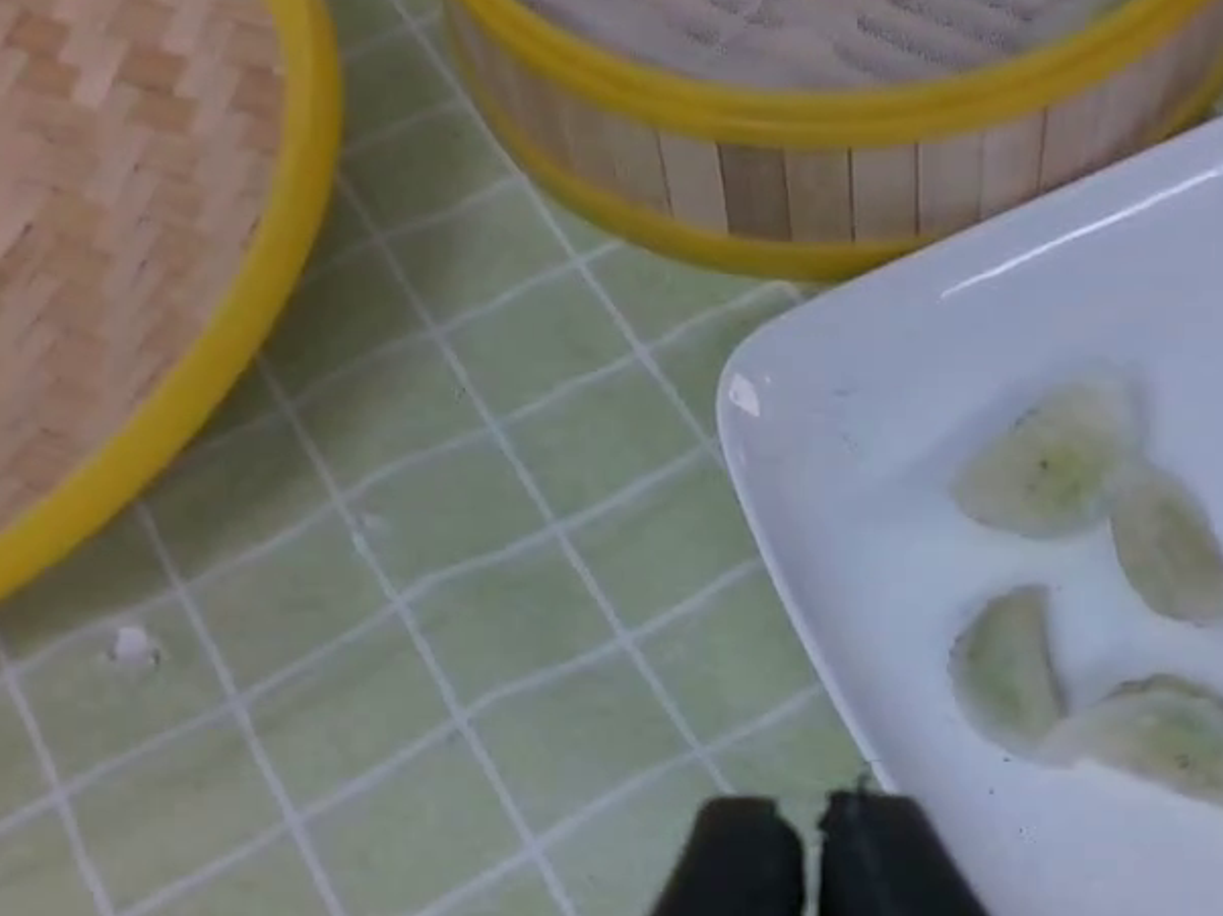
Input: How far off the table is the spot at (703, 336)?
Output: 0.0 cm
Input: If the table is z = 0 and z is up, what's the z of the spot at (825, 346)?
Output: 1.8 cm
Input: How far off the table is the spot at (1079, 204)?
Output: 2.0 cm
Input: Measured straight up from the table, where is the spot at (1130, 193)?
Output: 1.7 cm
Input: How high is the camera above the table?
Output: 42.6 cm
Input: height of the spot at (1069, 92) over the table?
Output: 5.7 cm
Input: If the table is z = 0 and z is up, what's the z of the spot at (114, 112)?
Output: 3.9 cm
